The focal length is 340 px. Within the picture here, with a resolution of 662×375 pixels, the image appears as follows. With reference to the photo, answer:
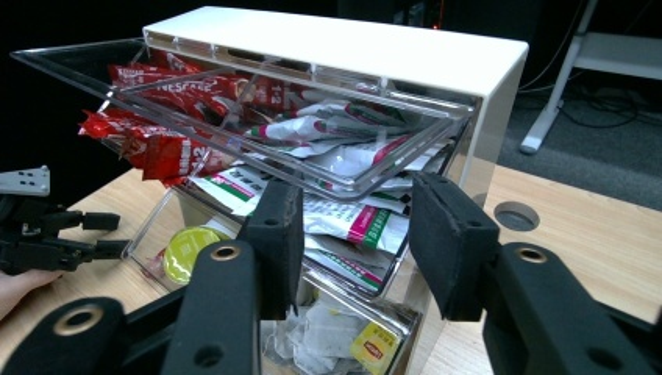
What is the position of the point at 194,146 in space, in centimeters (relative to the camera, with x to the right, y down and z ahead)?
(-7.9, -2.4, 19.8)

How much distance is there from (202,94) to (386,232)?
14.1 centimetres

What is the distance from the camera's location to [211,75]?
253mm

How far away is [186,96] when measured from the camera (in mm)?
210

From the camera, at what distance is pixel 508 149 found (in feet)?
4.95

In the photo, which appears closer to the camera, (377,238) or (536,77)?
(377,238)

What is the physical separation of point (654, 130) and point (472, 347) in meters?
1.82

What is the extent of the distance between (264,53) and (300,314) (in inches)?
7.40

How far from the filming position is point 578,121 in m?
1.60

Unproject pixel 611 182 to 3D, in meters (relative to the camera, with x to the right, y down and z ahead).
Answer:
(1.082, -0.020, 1.298)

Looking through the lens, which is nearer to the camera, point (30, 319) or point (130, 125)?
point (130, 125)

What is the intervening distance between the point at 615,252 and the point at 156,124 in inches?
17.59

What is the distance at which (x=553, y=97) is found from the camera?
1572 millimetres

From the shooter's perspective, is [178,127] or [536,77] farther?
[536,77]

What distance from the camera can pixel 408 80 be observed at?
151 mm

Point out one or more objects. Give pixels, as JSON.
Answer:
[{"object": "drawer", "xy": [344, 183]}]

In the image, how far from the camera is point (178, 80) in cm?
24.2

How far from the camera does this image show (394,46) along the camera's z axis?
7.22 inches
